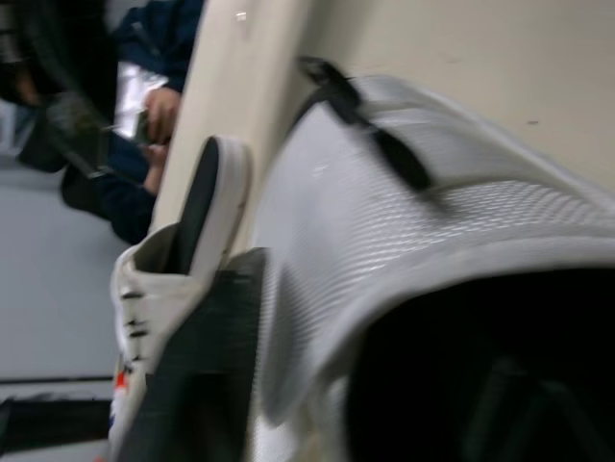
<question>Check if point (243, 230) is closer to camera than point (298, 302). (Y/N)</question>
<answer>N</answer>
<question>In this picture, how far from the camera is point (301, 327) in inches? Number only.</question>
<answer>3.2</answer>
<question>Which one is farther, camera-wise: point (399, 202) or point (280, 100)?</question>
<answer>point (280, 100)</answer>
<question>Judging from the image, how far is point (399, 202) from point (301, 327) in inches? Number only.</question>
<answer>1.3</answer>
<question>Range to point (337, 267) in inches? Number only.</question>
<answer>3.0</answer>
